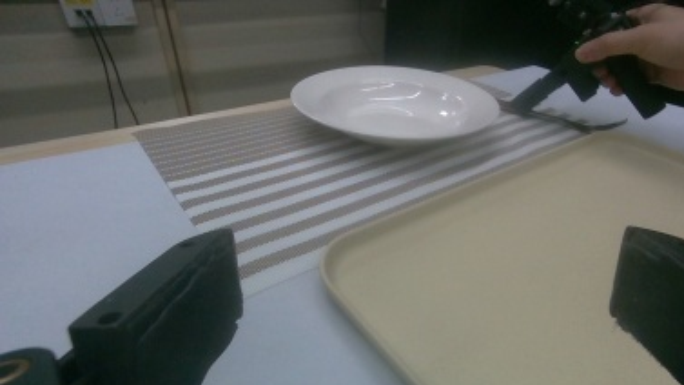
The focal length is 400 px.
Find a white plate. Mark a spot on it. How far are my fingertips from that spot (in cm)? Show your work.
Where the fingertips would meet: pixel (418, 244), depth ≈ 11.4 cm
White plate: pixel (394, 104), depth ≈ 46.1 cm
Forward = object depth − fingertip depth = 46.1 − 11.4 = 34.7 cm
Right of the fingertips ≈ 0.2 cm
Down from the fingertips ≈ -14.1 cm
Distance = √(forward² + right² + down²) = √(34.7² + 0.2² + (-14.1)²) = 37.5 cm
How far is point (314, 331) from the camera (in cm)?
20.6
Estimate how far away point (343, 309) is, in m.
0.204
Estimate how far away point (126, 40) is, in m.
1.192
